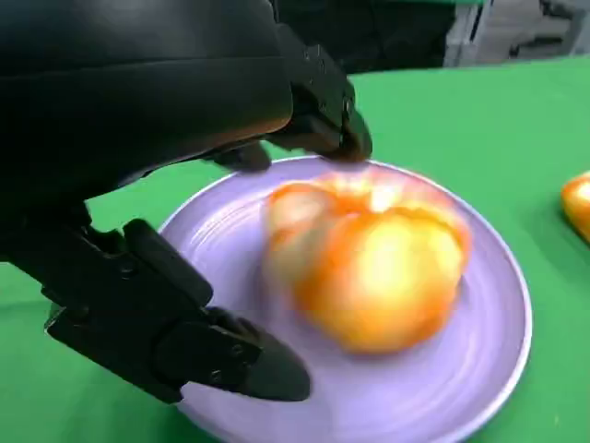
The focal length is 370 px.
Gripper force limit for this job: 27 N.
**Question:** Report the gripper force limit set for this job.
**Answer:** 27 N

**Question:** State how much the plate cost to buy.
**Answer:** The photo can't tell me what the plate cost.

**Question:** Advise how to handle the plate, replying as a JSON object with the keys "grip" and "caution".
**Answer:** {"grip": "hold it by the rim and keep it level", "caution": "move slowly so the item on it does not slide off"}

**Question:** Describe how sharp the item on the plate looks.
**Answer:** The item on the plate is blurry, with smeared edges.

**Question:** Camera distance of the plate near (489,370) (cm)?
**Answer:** ~15.6 cm

